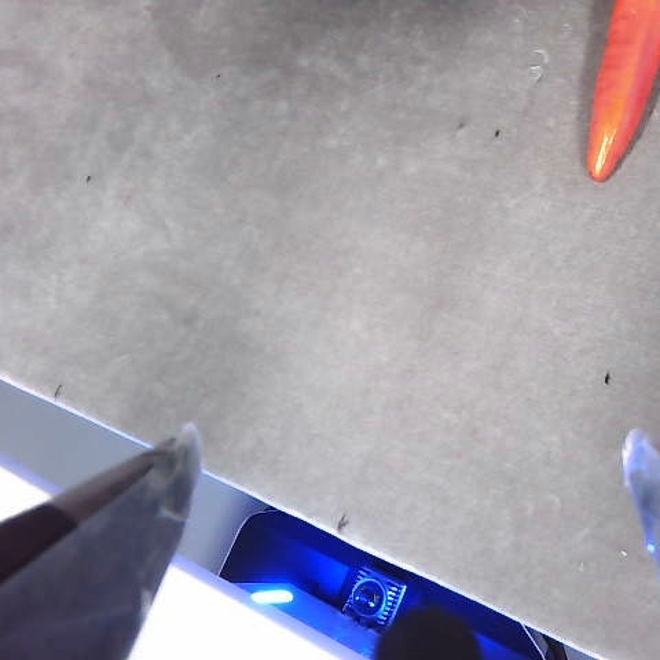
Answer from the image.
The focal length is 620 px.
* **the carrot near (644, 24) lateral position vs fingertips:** 12 centimeters to the right.
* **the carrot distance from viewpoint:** 34 centimeters.
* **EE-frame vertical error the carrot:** 10 centimeters up.
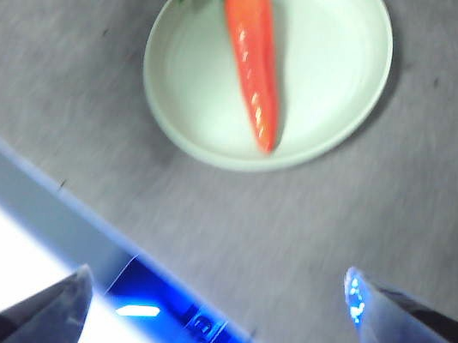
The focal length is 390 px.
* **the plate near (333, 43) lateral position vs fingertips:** 9 centimeters to the right.
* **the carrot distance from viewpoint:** 30 centimeters.
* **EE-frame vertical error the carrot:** 10 centimeters up.
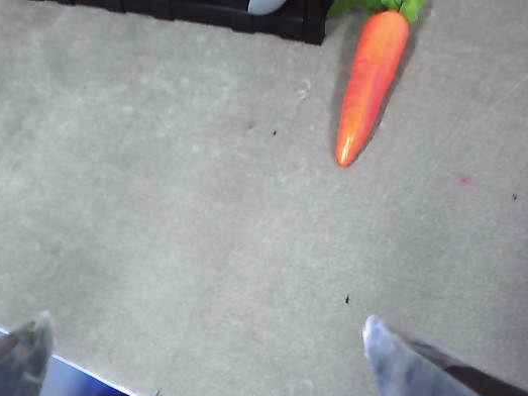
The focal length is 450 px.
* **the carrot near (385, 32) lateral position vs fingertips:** 14 centimeters to the right.
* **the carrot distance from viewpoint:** 38 centimeters.
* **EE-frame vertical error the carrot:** 10 centimeters up.
